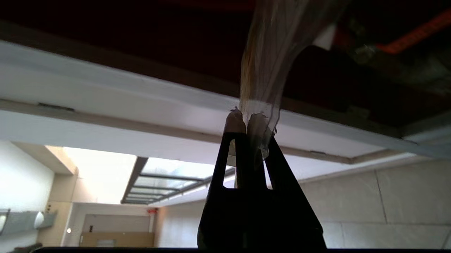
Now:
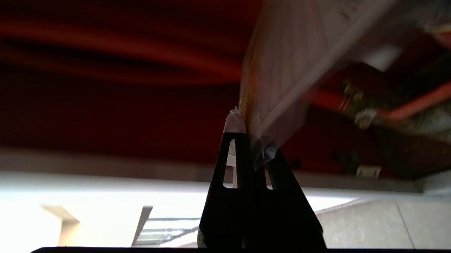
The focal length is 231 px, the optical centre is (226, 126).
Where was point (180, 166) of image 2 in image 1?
[190, 72]
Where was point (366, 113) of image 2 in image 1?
[366, 48]
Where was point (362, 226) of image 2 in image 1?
[342, 195]
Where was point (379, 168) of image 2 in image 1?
[368, 111]
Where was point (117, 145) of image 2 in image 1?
[131, 52]
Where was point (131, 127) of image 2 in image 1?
[144, 38]
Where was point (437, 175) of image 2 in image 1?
[418, 121]
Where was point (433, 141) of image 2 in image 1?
[421, 92]
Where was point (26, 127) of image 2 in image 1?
[47, 19]
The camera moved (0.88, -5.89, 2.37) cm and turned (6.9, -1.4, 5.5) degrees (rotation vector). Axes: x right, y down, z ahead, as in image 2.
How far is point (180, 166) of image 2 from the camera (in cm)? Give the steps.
In image 1: (190, 72)
Lens distortion: small
Without the rotation = (190, 72) rotated by (-6.9, 1.4, -5.5) degrees = (193, 104)
Disparity in y = 104 - 166 = -62 px
Pixels from centre = 104 - 126 = -22 px
Depth = (focal length · move down - pixels from centre · move ahead) / disparity = (231 · (-5.89) - (-22) · 2.37) / (-62) = (-1360.59 - (-52.14)) / (-62) = -1308.45 / (-62) = 21.1 cm
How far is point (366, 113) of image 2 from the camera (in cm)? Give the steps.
In image 1: (366, 48)
Lens distortion: small
Without the rotation = (366, 48) rotated by (-6.9, 1.4, -5.5) degrees = (362, 64)
Disparity in y = 64 - 113 = -49 px
Pixels from centre = 64 - 126 = -62 px
Depth = (focal length · move down - pixels from centre · move ahead) / disparity = (231 · (-5.89) - (-62) · 2.37) / (-49) = (-1360.59 - (-146.94)) / (-49) = -1213.65 / (-49) = 24.8 cm
